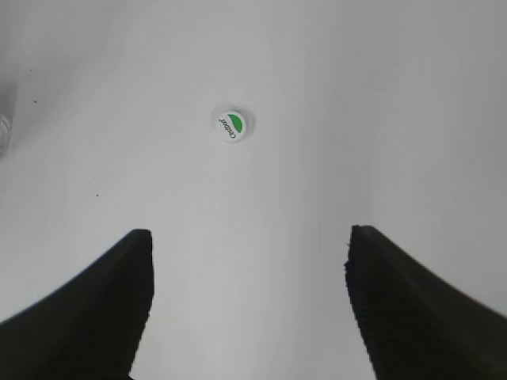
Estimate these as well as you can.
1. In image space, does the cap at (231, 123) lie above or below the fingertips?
above
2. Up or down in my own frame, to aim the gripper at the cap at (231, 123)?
down
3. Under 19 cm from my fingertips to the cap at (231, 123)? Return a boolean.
false
